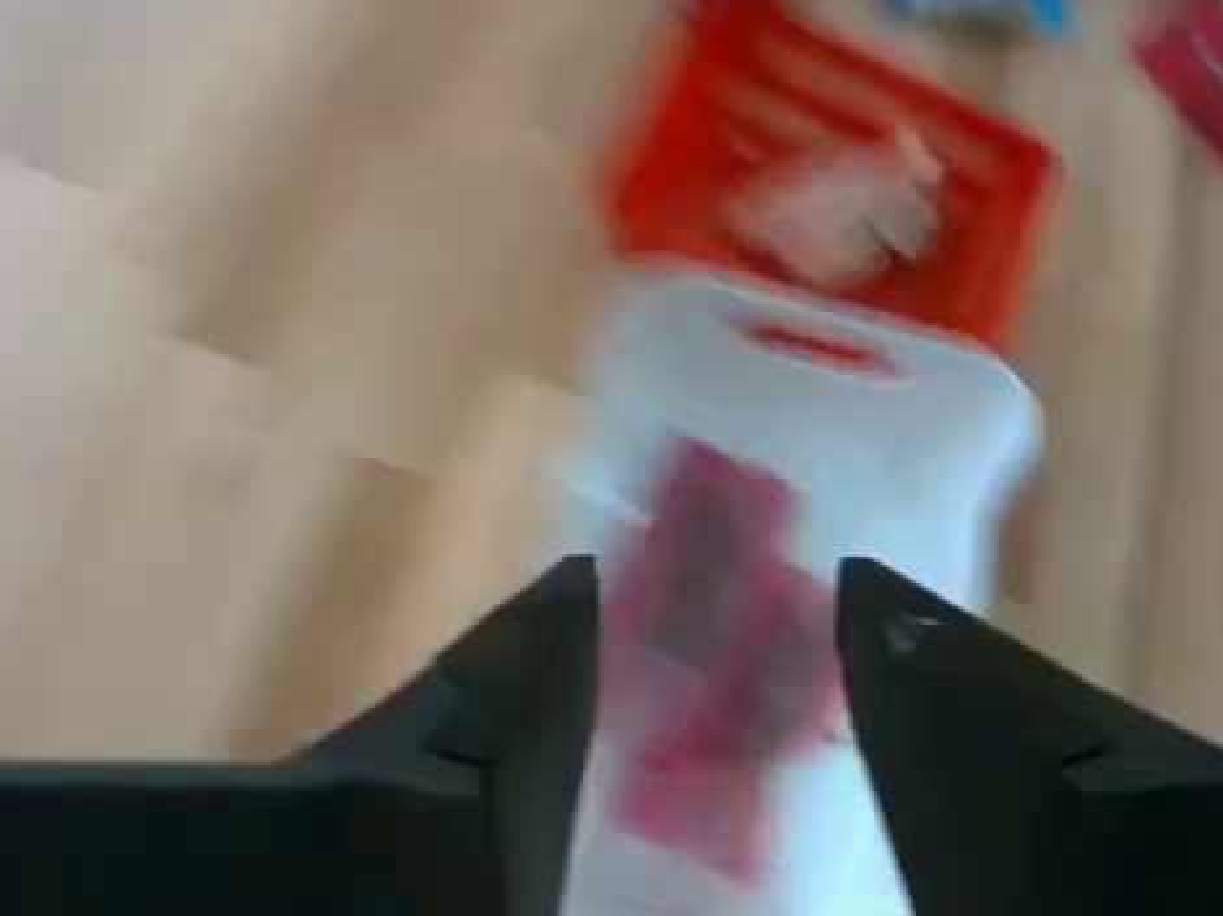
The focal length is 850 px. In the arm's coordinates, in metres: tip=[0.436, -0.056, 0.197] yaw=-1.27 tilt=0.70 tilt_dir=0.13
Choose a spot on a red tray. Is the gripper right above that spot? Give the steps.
Red tray: pixel (776, 92)
Spot straight below the gripper: (599, 698)
Gap right in the picture ≈ 0.065 m
Gap up in the picture ≈ 0.240 m
Picture right, in the arm's axes = (cos(yaw), sin(yaw)) = (cos(-1.27), sin(-1.27)) = (0.296, -0.955)
Picture up, in the arm's axes = (-sin(yaw), cos(yaw)) = (0.955, 0.296)
Move = gap right * picture right + gap up * picture up = 0.065 * (0.296, -0.955) + 0.240 * (0.955, 0.296) = (0.248, 0.009) m
Target = tip + move = (0.436, -0.056) + (0.248, 0.009) = (0.684, -0.047) m
Length of the move = sqrt(0.248^2 + 0.009^2) = 0.248 m
Lined up (within 0.02 m)? 0.248 >= 0.02, so no
